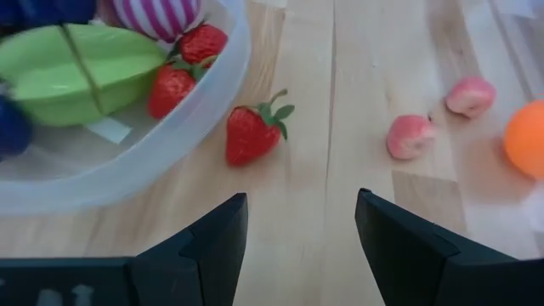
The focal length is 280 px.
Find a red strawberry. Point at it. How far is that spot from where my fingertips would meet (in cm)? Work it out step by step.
Where the fingertips would meet: at (300, 204), depth: about 11.0 cm
Red strawberry: at (202, 42), depth: about 17.2 cm
Ahead = object depth - fingertip depth = 17.2 - 11.0 = 6.2 cm
Right of the fingertips: about -5.5 cm
Down from the fingertips: about -9.0 cm
Straight-line distance = sqrt(ahead^2 + right^2 + down^2) = sqrt(6.2^2 + (-5.5)^2 + (-9.0)^2) = 12.2 cm
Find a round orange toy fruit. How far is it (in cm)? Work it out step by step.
Position in the image: (524, 135)
Edge pixels: (524, 107), (524, 172)
Size in pixels = 172 - 107 = 65 px
Actual size: about 4.3 cm
Depth = focal length * actual size / size in pixels = 280 * 4.3 / 65 = 18.5 cm
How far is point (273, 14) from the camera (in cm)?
24.0
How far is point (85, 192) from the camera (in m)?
0.105
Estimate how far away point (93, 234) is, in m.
0.140
